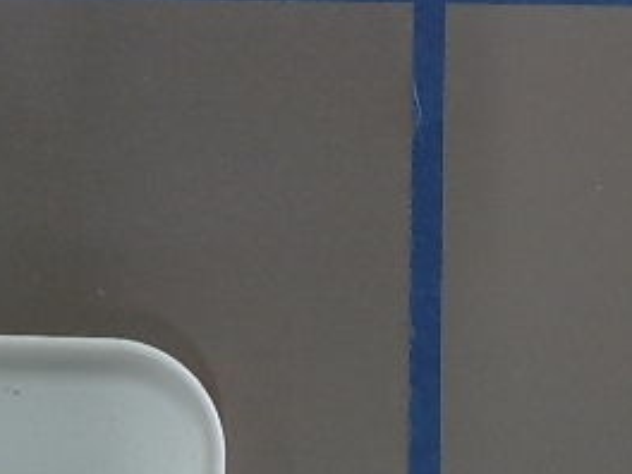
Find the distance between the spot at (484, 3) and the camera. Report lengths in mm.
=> 354 millimeters.
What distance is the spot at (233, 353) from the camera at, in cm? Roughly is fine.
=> 34 centimeters.
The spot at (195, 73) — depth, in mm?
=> 344 millimeters.
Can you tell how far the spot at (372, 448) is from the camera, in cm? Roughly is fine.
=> 35 centimeters.
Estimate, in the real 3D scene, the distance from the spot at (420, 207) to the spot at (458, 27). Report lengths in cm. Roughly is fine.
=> 6 centimeters.
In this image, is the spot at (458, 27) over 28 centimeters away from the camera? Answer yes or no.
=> Yes.
